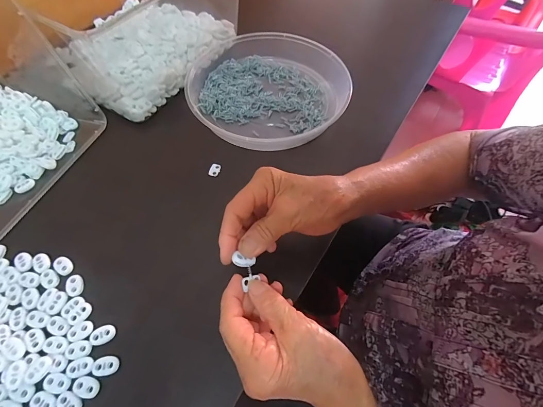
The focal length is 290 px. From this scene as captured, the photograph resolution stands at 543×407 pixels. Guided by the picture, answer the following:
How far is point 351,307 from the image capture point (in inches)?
16.89

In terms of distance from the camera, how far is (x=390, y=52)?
0.575 metres

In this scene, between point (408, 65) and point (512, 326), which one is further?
point (408, 65)

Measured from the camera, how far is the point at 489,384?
0.694 ft

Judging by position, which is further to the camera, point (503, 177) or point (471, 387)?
point (503, 177)

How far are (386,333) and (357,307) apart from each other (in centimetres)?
8.9

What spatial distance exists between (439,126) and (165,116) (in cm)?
151.9

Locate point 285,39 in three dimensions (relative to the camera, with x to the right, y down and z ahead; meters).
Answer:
(0.023, -0.271, 0.482)

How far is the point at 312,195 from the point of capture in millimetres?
243

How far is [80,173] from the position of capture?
1.254ft

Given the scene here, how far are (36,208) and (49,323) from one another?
147 millimetres

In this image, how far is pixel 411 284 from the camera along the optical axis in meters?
0.326

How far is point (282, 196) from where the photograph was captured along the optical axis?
0.809ft

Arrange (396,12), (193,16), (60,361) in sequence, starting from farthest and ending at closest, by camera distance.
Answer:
(396,12), (193,16), (60,361)

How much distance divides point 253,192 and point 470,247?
205mm

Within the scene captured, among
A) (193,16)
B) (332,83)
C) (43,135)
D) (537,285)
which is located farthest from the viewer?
(193,16)

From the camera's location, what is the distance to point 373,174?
0.276 meters

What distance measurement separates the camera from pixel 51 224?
0.340 metres

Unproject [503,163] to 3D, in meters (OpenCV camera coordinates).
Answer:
(0.215, -0.038, 0.271)

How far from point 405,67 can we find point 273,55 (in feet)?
0.778

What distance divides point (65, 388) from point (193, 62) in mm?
439

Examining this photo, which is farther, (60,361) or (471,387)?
(60,361)

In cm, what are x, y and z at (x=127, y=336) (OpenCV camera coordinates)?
(-14.0, 12.9, 28.4)
